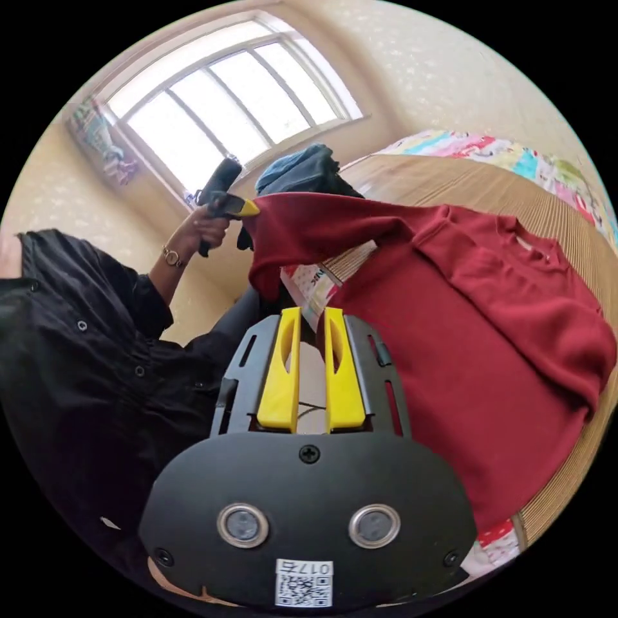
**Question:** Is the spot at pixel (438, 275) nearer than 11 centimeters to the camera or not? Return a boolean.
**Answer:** False

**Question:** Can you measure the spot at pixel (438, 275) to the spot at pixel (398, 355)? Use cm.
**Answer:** Roughly 17.2 centimeters.

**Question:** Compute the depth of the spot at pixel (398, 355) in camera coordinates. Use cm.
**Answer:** Maybe 26.0 centimeters.

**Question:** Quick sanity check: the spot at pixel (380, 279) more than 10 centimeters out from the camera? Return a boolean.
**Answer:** True

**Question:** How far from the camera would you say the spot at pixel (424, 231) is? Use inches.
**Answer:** Around 12.7 inches.

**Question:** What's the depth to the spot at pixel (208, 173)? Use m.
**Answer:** Depth: 1.472 meters.

